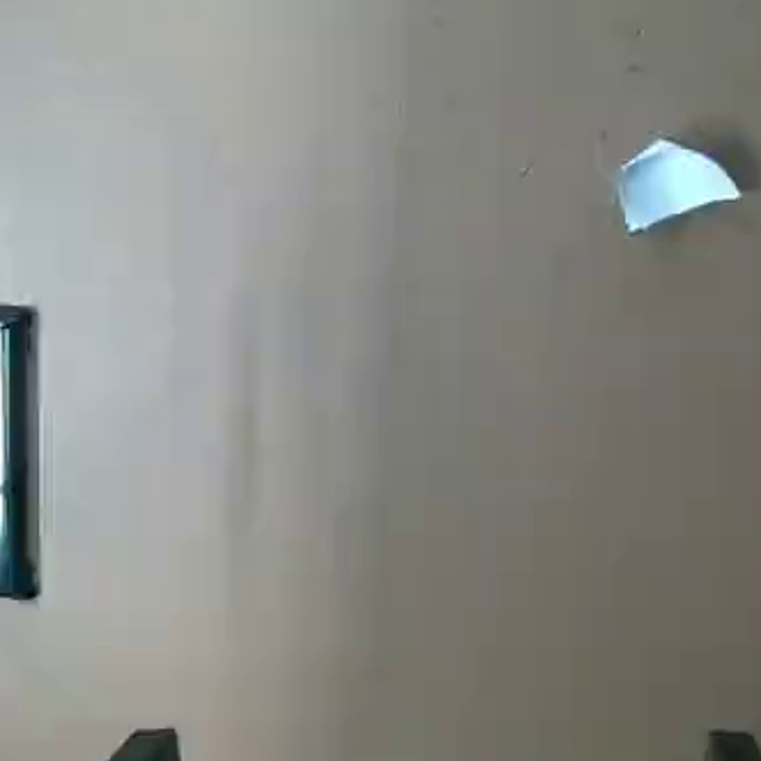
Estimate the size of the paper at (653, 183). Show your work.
Physical span ~ 6.0 cm
Endpoints: (619, 195), (715, 163)
Span in the image = sqrt((715 - 619)**2 + (195 - 163)**2) = 101 px
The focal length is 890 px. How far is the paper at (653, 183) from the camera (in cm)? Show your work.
Depth = focal length * physical span / span in the image = 890 * 6.0 / 101 = 52.9 cm
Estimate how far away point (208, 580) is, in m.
0.63
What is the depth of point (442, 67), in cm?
53.0
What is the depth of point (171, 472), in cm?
60.3
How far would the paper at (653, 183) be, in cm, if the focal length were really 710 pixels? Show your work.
Depth = focal length * physical span / span in the image = 710 * 6.0 / 101 = 42.2 cm
